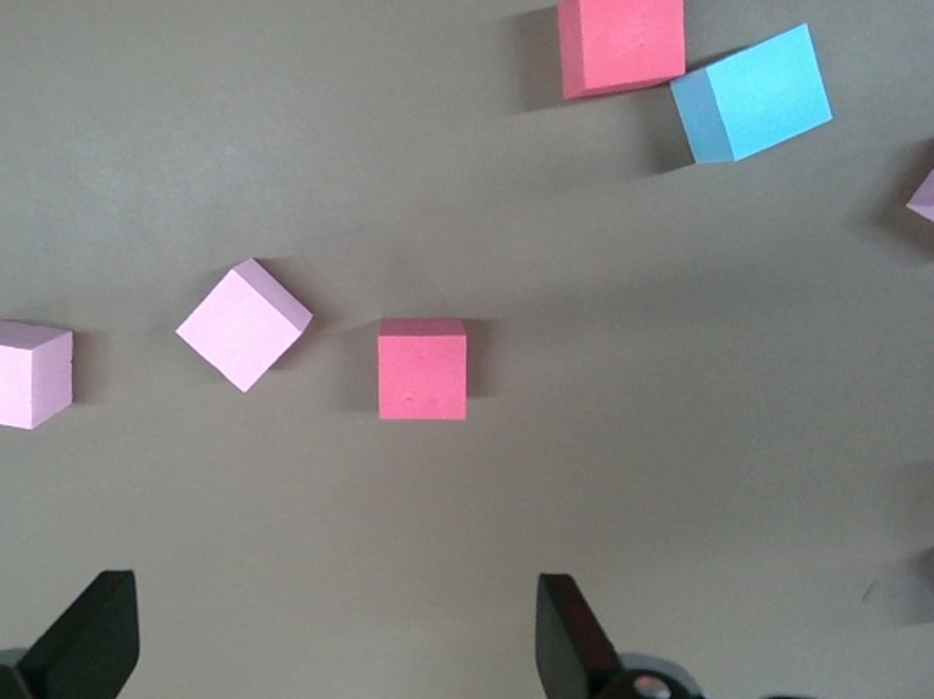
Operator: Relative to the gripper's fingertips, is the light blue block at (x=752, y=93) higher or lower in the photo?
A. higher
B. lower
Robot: A.
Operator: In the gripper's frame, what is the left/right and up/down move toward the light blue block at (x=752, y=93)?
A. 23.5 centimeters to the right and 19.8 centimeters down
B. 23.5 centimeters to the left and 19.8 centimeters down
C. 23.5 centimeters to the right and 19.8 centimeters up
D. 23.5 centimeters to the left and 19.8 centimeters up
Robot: C.
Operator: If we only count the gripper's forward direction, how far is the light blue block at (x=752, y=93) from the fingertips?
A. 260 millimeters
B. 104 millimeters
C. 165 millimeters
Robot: A.
